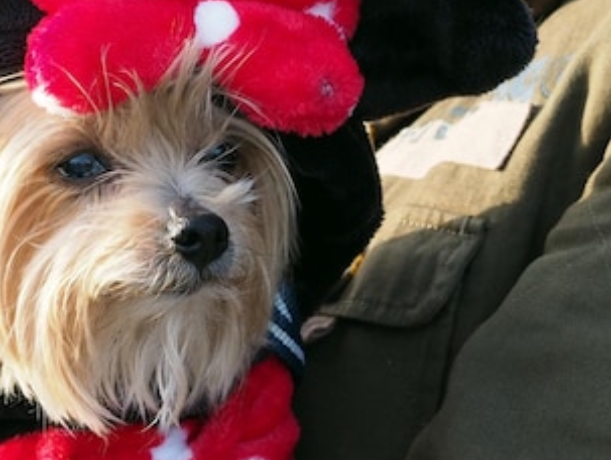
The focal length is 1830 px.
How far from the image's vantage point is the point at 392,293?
181 centimetres

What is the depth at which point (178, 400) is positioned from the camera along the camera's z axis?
1870 millimetres

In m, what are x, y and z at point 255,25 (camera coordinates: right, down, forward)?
(-0.05, -0.19, 1.68)

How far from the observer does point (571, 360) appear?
1.54 metres

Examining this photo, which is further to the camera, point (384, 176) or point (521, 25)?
point (384, 176)

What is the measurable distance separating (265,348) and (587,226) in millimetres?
409

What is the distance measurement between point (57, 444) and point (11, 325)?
0.13m

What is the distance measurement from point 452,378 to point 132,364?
1.29ft

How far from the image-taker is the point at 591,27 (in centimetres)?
181

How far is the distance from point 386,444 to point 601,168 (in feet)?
1.17

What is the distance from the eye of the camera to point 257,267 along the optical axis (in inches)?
72.0

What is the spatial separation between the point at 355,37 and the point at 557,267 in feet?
0.98

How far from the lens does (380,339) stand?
1.83 m

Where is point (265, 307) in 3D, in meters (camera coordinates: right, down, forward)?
(-0.04, 0.08, 1.86)

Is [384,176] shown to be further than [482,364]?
Yes

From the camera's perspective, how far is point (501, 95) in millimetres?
1876

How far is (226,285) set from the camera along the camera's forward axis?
180 centimetres

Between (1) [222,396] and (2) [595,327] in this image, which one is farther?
(1) [222,396]

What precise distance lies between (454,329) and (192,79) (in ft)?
1.13

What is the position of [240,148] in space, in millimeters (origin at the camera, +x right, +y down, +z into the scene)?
(-65, -82, 1841)

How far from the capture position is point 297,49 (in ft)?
5.47
